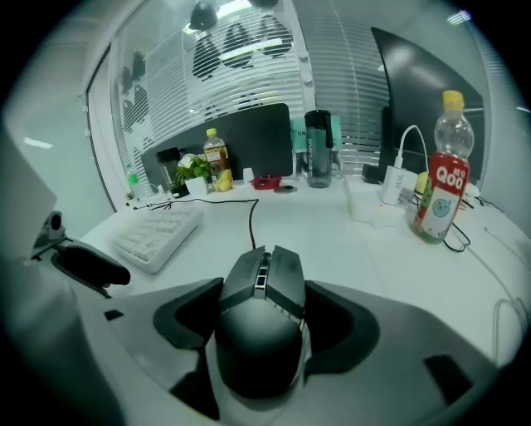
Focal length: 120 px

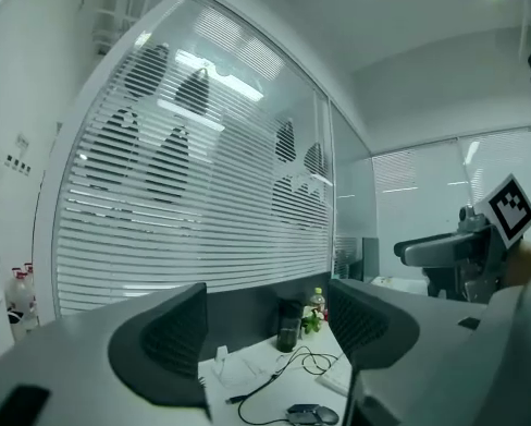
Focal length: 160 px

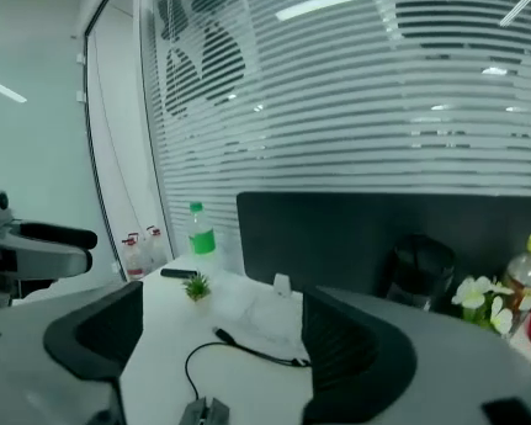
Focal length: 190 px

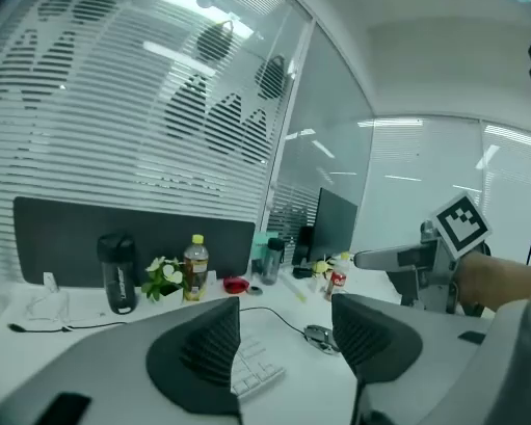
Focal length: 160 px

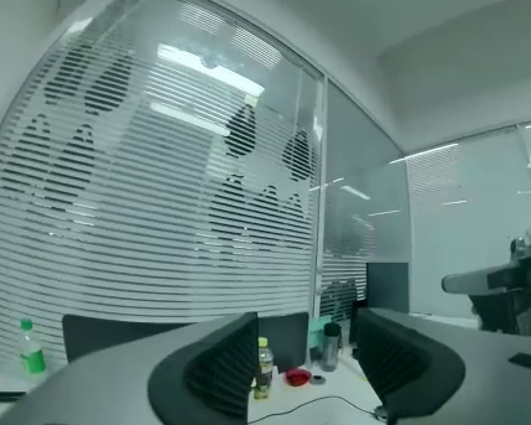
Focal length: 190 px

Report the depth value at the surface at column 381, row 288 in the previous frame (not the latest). Somewhere near 27.7 inches.
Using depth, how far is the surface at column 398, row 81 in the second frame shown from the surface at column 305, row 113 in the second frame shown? Roughly 79.6 inches in a straight line.
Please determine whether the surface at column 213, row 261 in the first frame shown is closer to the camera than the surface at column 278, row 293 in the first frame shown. no
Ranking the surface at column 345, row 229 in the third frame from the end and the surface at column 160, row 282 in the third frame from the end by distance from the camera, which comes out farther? The surface at column 160, row 282 in the third frame from the end is the farther one.
